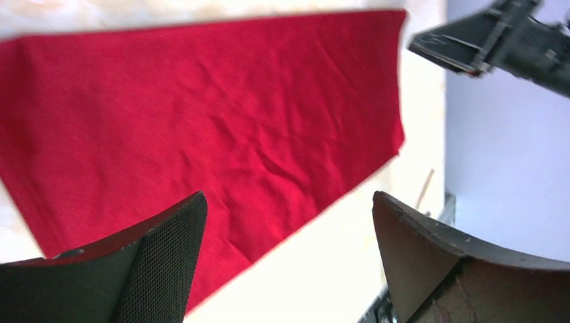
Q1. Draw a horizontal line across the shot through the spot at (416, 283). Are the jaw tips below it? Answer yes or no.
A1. No.

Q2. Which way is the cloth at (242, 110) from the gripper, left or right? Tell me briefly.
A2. Aligning the TCP with the cloth at (242, 110) requires a shift to the left.

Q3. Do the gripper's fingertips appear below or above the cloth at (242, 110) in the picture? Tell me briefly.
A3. In the picture, the gripper's fingertips are below the cloth at (242, 110).

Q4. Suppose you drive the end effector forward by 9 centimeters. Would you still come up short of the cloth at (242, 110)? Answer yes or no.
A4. Yes.

